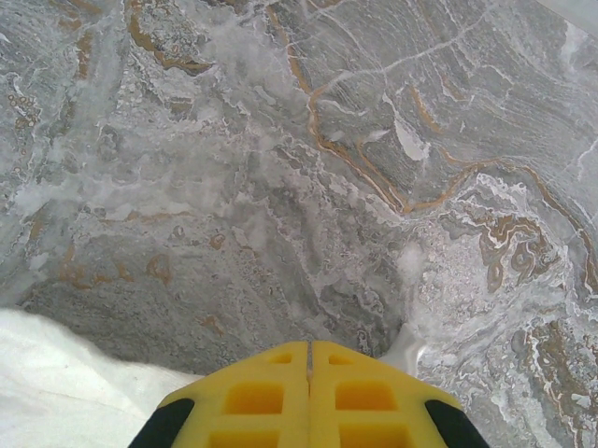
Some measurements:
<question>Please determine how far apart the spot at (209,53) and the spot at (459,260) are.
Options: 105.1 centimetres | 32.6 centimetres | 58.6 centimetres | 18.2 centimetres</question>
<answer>18.2 centimetres</answer>
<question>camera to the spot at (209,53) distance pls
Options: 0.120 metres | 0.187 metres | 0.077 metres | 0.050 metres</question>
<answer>0.187 metres</answer>
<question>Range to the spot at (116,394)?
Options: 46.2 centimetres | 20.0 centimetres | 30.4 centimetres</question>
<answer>20.0 centimetres</answer>
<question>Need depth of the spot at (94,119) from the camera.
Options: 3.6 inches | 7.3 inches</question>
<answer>7.3 inches</answer>
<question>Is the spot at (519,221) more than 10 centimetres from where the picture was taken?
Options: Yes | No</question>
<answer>Yes</answer>
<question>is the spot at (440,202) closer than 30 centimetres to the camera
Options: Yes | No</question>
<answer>Yes</answer>
